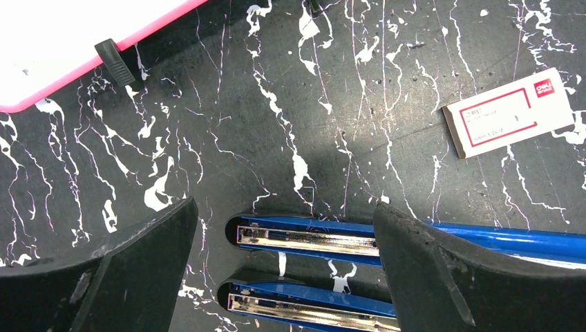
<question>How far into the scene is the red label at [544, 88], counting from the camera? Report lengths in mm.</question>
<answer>191 millimeters</answer>
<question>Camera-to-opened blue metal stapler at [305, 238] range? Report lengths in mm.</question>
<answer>210 millimeters</answer>
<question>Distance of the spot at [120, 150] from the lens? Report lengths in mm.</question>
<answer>261 millimeters</answer>
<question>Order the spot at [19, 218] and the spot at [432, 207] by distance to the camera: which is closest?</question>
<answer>the spot at [432, 207]</answer>
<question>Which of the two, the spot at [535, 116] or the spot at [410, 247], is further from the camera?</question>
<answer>the spot at [535, 116]</answer>
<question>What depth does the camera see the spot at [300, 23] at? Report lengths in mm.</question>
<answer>226 millimeters</answer>
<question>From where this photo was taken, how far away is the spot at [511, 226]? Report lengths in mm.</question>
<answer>211 millimeters</answer>
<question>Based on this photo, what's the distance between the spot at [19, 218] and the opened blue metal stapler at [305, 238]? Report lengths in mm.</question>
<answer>283 millimeters</answer>
